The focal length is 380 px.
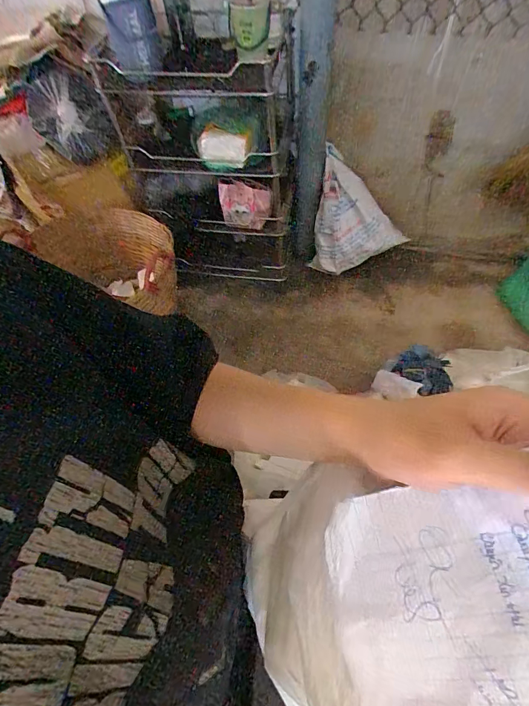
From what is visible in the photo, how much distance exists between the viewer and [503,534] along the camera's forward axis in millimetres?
189

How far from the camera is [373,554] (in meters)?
0.221

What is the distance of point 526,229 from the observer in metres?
1.720

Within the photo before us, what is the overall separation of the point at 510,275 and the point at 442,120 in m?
0.945

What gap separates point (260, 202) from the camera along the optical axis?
149.1cm

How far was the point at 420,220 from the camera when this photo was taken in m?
1.942

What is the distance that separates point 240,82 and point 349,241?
0.917 m

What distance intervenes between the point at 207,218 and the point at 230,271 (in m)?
0.313

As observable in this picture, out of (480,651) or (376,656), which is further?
(376,656)

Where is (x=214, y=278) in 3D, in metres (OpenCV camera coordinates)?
(-0.246, -0.368, 1.874)

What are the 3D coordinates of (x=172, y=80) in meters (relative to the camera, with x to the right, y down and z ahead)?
(-0.286, -0.844, 1.179)

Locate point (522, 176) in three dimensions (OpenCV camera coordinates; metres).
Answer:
(1.047, -0.717, 1.545)

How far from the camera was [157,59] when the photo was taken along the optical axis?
3.749 ft

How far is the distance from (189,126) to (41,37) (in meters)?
0.530

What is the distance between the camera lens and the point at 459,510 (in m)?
0.205

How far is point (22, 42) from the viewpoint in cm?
122.9

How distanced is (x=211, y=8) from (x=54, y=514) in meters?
1.533

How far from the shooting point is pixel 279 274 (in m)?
1.855

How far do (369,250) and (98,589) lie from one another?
1.851 metres

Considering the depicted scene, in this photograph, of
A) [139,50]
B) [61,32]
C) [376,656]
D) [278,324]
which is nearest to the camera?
[376,656]

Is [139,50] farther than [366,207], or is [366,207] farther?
[366,207]

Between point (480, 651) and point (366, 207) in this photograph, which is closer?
point (480, 651)

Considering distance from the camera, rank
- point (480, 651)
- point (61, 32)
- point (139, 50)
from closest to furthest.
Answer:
point (480, 651) < point (139, 50) < point (61, 32)
